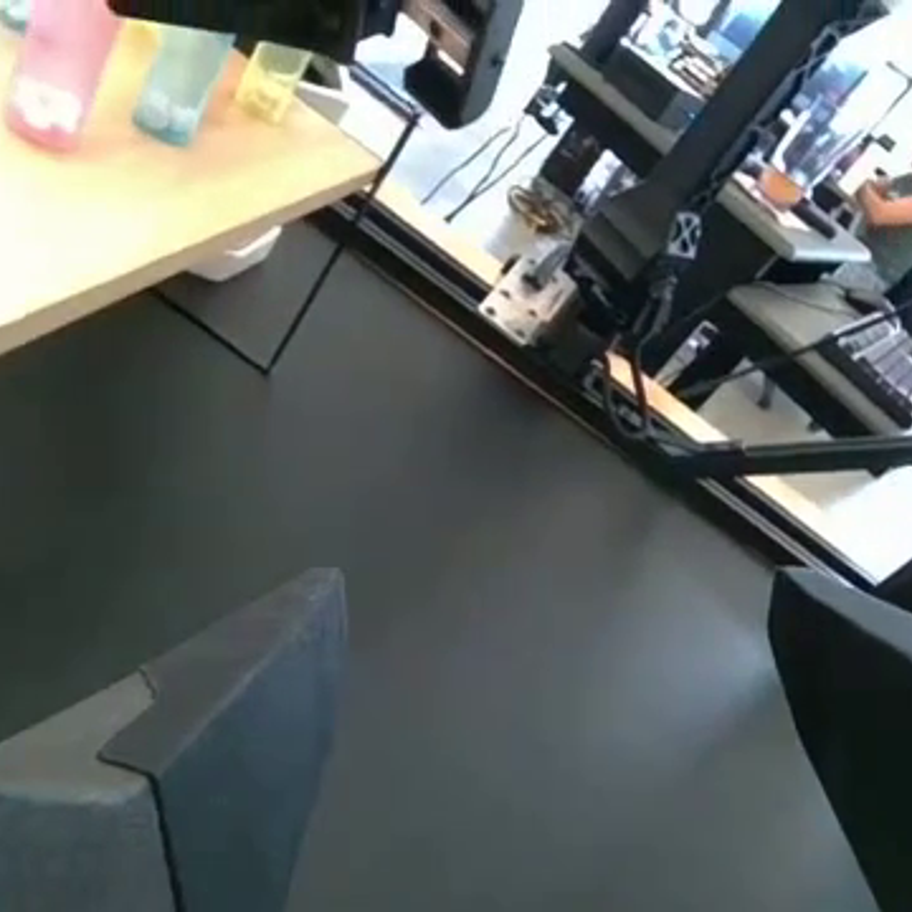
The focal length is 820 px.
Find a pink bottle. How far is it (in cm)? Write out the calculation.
Location: (62, 49)
Edge pixels: (21, 58), (98, 81)
Apparent size = sqrt((98 - 21)^2 + (81 - 58)^2) = 80 px
True size ≈ 2.3 cm
Depth = focal length * true size / apparent size = 820 * 2.3 / 80 = 23.6 cm
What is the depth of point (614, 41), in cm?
113.1
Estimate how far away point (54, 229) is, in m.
0.239
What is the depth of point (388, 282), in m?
0.665
